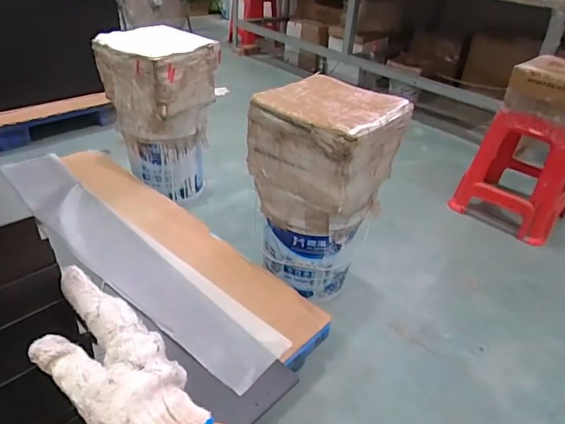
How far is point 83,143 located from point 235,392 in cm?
166.9

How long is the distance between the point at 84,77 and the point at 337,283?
5.693 feet

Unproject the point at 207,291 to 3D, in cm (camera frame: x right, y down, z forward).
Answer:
(-19.0, 20.1, 105.6)

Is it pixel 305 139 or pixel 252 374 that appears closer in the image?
pixel 252 374

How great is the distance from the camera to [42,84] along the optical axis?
1997 mm

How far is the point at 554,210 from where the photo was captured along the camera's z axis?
195.9 centimetres

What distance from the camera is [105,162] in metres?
1.633

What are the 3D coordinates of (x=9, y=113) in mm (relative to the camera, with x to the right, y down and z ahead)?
(-1215, -437, 1866)

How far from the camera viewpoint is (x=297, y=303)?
1078mm

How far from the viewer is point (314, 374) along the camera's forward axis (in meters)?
1.108

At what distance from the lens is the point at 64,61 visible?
2081 mm

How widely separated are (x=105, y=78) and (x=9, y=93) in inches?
27.11

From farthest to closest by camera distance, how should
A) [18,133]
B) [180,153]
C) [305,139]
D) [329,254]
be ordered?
[18,133] > [180,153] > [329,254] > [305,139]

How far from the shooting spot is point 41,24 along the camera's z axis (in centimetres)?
195.3

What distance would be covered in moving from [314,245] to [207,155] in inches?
47.23

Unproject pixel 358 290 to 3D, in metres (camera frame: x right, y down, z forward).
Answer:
(0.247, 0.254, 1.362)

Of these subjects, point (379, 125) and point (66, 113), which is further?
point (66, 113)

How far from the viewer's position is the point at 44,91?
2.008 m

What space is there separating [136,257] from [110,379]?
904mm

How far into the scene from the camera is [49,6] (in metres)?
1.974

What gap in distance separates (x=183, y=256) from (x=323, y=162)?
0.519m

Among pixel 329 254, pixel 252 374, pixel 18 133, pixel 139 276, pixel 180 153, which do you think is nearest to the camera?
pixel 252 374

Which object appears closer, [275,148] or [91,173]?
[275,148]
